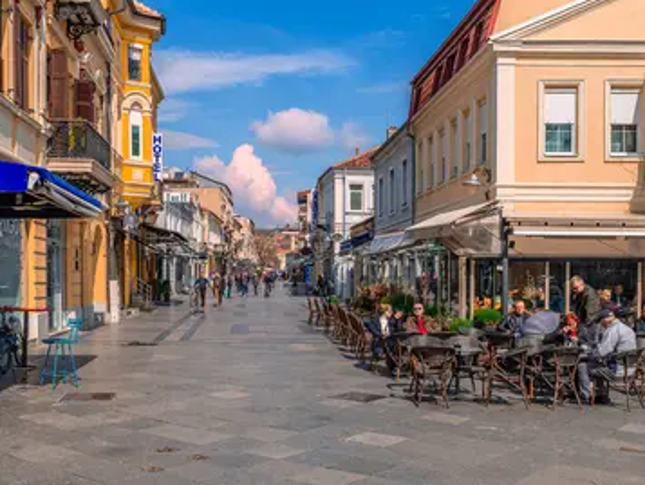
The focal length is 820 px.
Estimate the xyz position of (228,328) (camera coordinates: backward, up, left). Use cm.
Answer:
(-2491, -254, 278)

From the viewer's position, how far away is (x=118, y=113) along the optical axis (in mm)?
29972

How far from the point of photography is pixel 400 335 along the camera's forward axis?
1283 cm

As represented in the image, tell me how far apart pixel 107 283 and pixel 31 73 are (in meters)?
11.4

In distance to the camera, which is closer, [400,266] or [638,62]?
[638,62]

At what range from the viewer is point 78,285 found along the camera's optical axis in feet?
77.3

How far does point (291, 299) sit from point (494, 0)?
104 feet

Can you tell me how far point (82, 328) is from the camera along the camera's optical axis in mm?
23261

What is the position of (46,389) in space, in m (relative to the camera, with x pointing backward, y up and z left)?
(-11.90, -2.05, 3.85)

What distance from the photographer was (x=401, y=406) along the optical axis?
1077 centimetres

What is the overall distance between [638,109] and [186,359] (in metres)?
12.1

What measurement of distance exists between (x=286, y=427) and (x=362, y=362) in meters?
6.31

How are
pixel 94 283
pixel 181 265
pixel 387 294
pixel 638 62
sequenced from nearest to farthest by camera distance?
pixel 638 62 < pixel 387 294 < pixel 94 283 < pixel 181 265

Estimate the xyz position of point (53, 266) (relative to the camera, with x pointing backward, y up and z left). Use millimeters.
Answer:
(-20831, -584, 6629)

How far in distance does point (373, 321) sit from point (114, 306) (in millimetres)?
13552

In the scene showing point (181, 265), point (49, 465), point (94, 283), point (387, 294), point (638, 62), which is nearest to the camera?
point (49, 465)

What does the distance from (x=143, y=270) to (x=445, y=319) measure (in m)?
27.1

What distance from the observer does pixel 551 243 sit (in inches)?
703

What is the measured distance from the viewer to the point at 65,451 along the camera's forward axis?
8.11 m

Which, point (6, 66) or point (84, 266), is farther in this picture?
point (84, 266)

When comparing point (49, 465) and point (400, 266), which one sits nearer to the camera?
point (49, 465)

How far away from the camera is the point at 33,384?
487 inches

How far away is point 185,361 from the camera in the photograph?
1579 cm
